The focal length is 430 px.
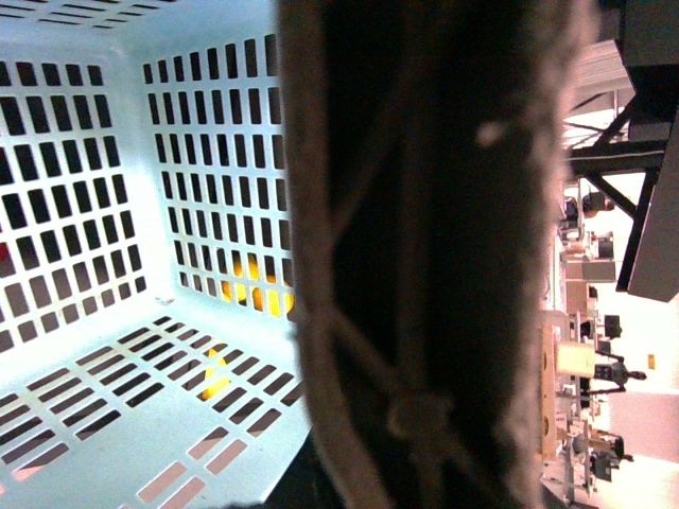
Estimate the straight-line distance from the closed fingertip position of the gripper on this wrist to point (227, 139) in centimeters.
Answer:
20.2

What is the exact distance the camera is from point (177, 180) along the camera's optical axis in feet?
1.014

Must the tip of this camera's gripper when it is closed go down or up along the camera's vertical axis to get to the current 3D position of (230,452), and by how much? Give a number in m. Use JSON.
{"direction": "down", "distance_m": 0.075}

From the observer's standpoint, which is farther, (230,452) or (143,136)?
(143,136)

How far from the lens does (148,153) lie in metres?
0.312

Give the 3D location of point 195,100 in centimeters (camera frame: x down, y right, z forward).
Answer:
(-10.0, -9.0, 26.3)

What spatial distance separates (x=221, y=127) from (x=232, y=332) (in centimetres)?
13.9

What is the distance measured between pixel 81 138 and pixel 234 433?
8.02 inches

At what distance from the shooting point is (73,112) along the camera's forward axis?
254 millimetres

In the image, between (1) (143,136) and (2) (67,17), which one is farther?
(1) (143,136)

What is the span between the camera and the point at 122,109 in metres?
0.280

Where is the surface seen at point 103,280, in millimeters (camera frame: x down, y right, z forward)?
(14, -162, 289)

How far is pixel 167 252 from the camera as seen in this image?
1.040 feet

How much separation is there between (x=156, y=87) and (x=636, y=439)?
0.991ft

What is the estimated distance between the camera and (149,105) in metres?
0.291

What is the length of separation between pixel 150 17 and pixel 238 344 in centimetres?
19.9

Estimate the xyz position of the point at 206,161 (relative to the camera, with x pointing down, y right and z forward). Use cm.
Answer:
(-6.5, -8.8, 28.1)

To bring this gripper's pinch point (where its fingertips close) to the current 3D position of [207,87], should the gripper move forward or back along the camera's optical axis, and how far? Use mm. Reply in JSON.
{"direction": "forward", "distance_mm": 151}

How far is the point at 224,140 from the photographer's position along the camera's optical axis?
26.7cm

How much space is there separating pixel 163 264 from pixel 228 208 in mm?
78

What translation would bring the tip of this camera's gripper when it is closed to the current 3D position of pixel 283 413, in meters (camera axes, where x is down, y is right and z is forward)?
(0.060, -0.038, 0.122)

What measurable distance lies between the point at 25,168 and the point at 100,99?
2.48 inches

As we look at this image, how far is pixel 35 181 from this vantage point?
24.3 cm

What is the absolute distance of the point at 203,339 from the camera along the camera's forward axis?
0.310 meters
